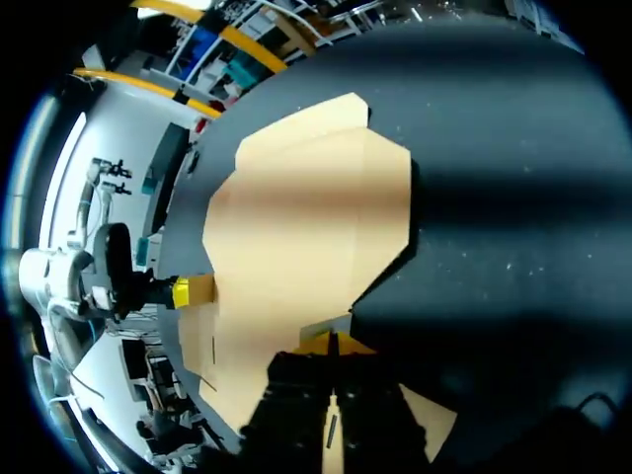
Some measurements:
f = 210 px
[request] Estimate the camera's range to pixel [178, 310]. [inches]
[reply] 13.2
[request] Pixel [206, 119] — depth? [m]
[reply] 2.351
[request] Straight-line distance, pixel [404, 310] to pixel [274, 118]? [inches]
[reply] 10.7
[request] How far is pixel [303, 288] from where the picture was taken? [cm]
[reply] 15.2
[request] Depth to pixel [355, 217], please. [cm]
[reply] 13.5
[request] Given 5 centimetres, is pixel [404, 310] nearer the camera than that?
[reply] No.
